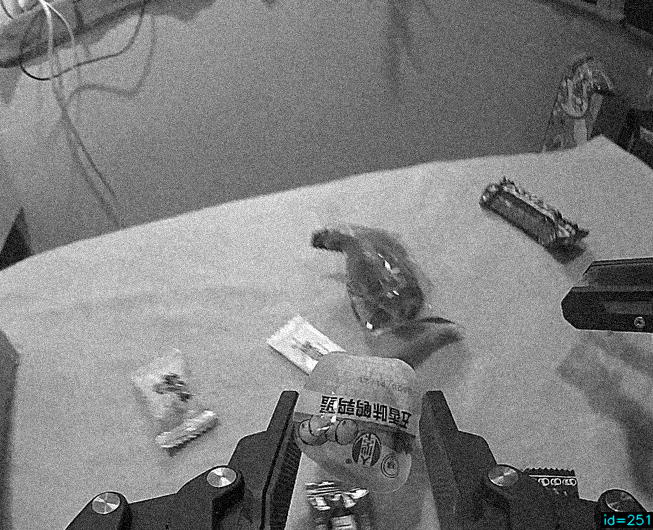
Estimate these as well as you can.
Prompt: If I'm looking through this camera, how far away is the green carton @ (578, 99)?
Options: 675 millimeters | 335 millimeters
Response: 675 millimeters

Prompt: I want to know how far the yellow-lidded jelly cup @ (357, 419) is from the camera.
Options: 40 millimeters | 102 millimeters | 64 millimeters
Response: 102 millimeters

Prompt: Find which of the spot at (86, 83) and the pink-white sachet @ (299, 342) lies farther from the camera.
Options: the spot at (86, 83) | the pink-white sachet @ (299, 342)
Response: the spot at (86, 83)

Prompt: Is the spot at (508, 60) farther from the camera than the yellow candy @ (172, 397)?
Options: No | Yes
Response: Yes

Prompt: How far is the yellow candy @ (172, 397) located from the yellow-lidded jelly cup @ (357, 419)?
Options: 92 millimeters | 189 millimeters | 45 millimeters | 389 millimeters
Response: 92 millimeters

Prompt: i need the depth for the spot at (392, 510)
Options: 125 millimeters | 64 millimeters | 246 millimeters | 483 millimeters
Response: 125 millimeters

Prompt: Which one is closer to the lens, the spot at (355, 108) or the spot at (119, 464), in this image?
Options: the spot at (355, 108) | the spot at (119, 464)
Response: the spot at (119, 464)

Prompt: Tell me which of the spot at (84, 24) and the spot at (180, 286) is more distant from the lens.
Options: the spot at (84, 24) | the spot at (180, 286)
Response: the spot at (84, 24)

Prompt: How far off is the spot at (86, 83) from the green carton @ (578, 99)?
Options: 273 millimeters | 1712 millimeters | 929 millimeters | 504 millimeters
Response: 929 millimeters

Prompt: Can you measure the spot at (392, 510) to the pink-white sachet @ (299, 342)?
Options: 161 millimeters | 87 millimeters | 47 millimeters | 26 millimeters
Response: 87 millimeters

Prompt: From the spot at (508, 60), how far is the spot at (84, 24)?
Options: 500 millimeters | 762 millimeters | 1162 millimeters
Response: 762 millimeters

